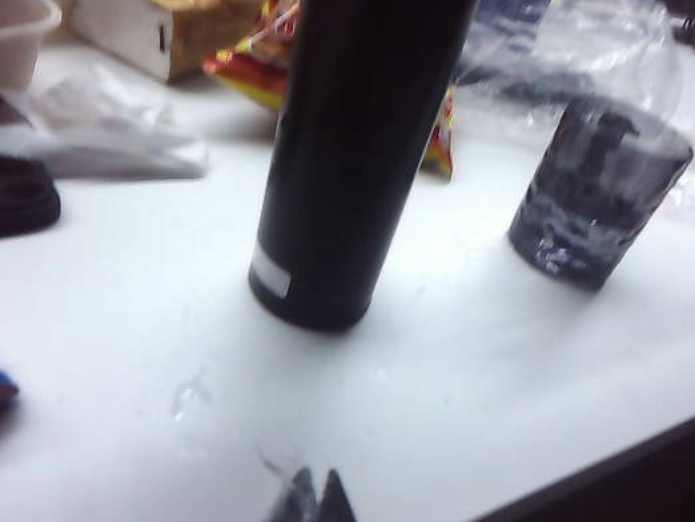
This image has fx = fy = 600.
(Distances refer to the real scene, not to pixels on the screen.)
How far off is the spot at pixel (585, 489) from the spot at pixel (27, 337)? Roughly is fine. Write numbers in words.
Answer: Twenty-five centimetres.
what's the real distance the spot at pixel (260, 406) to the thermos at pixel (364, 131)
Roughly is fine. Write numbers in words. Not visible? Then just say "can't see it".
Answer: Twelve centimetres.
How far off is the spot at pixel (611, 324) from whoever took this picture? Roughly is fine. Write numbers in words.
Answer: Thirty-six centimetres.
